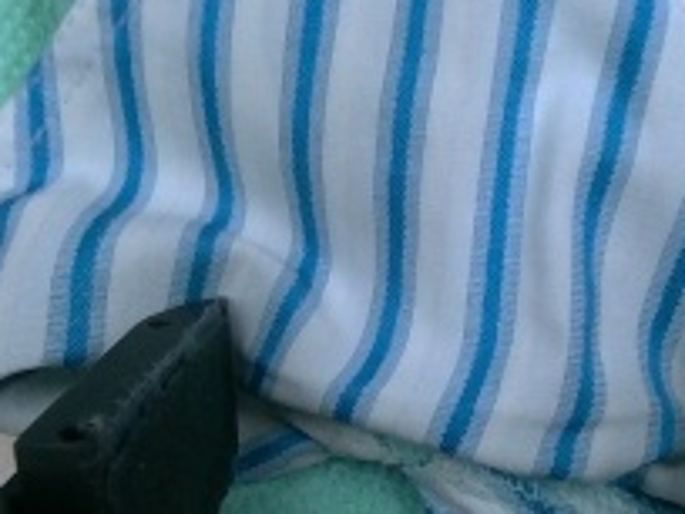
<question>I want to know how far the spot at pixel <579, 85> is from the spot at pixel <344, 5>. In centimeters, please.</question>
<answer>~3cm.</answer>
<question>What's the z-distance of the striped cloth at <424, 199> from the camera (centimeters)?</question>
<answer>~9cm.</answer>
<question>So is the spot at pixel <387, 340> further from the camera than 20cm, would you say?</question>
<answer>No.</answer>
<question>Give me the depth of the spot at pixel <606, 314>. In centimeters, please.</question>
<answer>~9cm.</answer>
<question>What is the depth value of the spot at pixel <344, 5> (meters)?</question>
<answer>~0.10m.</answer>
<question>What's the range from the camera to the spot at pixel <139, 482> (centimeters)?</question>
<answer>~7cm.</answer>
